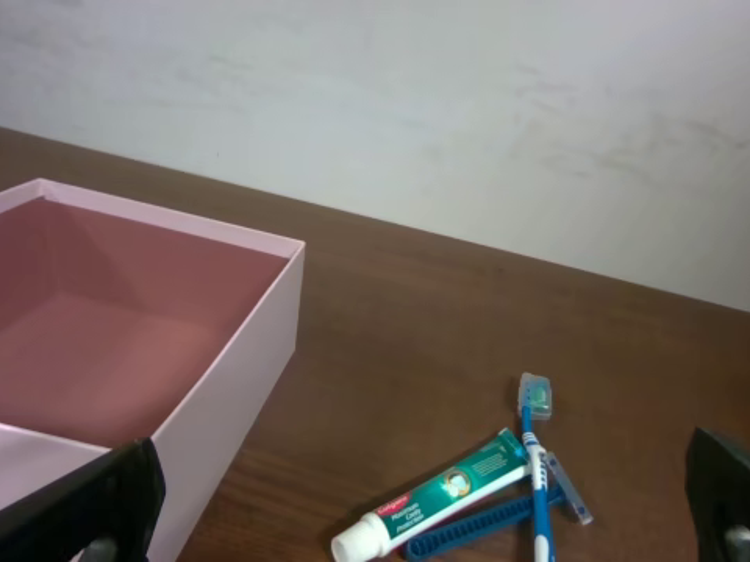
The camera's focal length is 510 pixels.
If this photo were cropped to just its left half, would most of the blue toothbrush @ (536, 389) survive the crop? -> No.
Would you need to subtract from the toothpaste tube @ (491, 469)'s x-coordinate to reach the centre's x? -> Yes.
